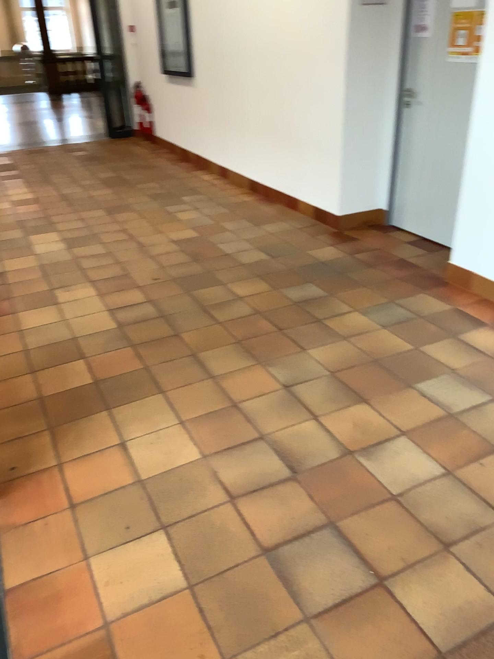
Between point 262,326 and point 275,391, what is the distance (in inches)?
24.4

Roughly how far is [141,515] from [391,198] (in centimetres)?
326

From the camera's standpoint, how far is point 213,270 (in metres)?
3.78

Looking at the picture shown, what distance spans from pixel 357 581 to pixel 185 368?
1350mm

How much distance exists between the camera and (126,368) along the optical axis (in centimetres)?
270

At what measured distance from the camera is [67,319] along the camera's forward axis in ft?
10.5

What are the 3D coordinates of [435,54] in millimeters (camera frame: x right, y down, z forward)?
(1229, -1744, 3559)

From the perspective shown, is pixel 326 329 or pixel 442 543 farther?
pixel 326 329

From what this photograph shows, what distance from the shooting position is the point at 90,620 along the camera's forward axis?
153 cm

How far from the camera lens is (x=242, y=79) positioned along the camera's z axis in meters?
4.95

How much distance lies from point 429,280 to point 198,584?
2540 mm

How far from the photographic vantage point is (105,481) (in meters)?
2.01

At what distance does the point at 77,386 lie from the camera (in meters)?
2.58

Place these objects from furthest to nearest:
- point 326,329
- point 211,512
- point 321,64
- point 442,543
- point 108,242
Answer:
point 108,242, point 321,64, point 326,329, point 211,512, point 442,543

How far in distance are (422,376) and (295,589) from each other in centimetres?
129

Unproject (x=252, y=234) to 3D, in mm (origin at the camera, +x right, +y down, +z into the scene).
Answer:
(50, -709, 4406)

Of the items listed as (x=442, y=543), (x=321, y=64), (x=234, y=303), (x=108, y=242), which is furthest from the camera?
(x=108, y=242)

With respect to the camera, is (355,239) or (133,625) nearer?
(133,625)

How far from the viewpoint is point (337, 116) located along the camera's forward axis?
4051 millimetres

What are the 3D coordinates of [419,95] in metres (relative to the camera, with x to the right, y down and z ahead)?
(1.19, -1.56, 3.76)

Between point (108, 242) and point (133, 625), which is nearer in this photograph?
point (133, 625)

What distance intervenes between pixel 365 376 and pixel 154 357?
105cm

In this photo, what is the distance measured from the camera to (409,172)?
13.2 ft
